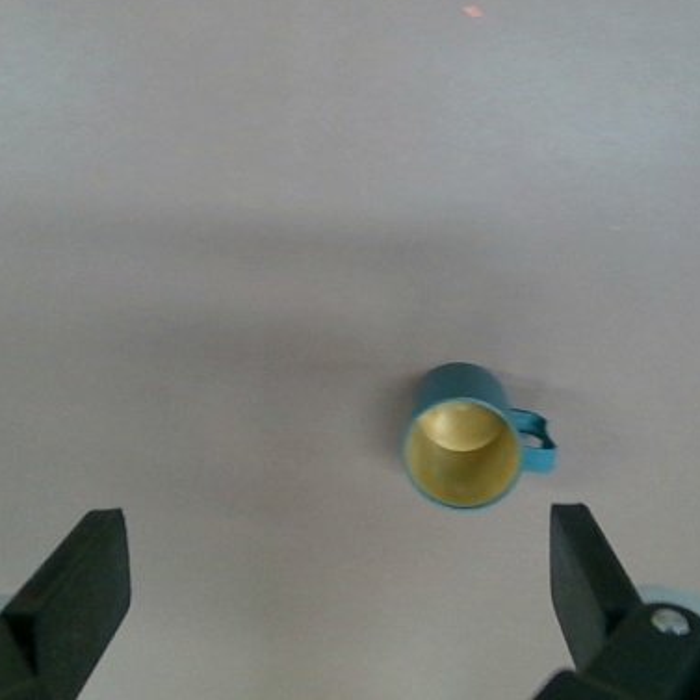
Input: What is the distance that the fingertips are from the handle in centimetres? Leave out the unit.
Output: 35.7
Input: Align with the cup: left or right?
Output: right
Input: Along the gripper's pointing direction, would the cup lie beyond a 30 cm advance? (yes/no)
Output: Yes
